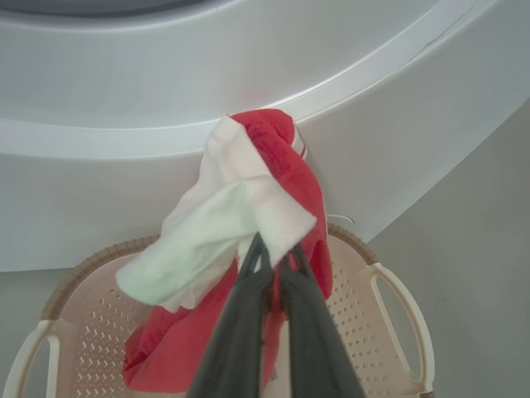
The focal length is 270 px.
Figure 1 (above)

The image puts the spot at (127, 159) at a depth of 0.19 metres.
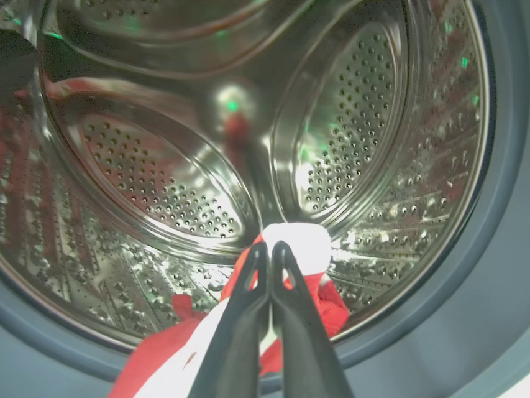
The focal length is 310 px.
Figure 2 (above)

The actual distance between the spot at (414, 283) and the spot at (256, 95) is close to 0.26 metres.
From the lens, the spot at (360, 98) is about 0.33 metres away.
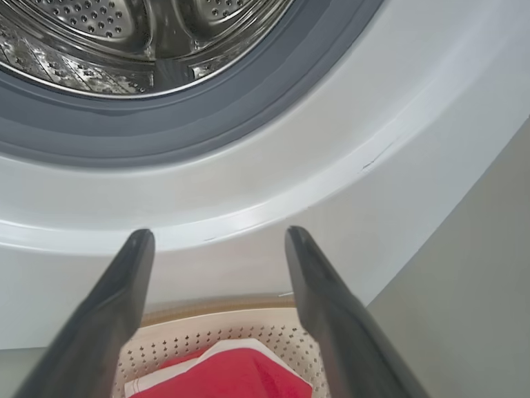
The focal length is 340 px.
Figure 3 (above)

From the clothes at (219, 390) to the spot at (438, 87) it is 0.30 metres.
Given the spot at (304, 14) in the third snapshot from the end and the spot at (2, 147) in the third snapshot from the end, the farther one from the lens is the spot at (2, 147) in the third snapshot from the end.
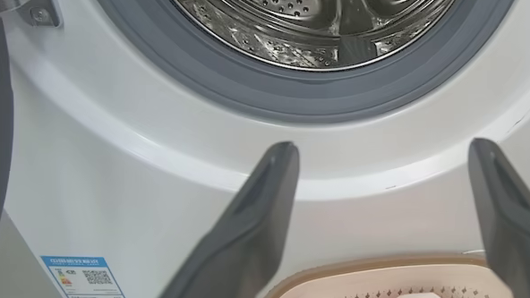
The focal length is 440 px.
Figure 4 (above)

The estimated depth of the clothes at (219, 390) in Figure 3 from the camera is 0.31 metres.
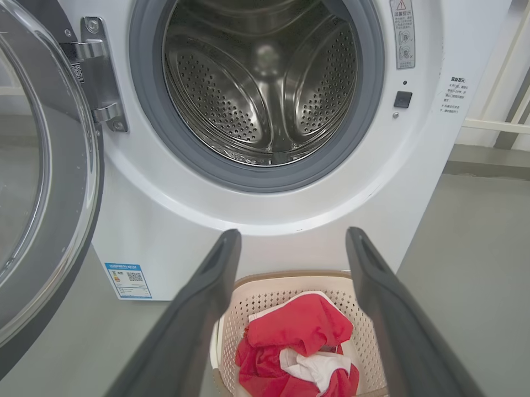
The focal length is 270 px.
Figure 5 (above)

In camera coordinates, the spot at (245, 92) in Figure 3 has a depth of 0.22 metres.
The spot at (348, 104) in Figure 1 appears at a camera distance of 0.17 metres.
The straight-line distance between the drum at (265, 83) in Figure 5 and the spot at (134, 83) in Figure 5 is 0.35 metres.
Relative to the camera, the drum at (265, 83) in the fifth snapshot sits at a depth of 0.65 metres.
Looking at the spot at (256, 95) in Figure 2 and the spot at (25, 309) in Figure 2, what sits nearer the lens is the spot at (25, 309) in Figure 2.
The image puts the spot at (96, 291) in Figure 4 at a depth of 0.58 metres.
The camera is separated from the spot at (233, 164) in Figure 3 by 0.26 metres.
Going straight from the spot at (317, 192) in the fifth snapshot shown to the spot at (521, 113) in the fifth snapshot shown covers 1.44 metres.
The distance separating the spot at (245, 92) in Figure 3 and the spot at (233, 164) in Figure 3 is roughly 0.06 metres.
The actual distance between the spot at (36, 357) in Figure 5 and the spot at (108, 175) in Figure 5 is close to 0.40 metres.
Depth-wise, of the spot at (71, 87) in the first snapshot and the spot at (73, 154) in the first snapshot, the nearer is the spot at (71, 87) in the first snapshot.
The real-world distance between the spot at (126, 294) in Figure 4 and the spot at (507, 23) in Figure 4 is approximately 0.51 metres.
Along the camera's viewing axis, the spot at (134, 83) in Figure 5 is 0.37 metres out.
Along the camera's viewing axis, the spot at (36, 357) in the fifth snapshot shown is 0.53 metres out.
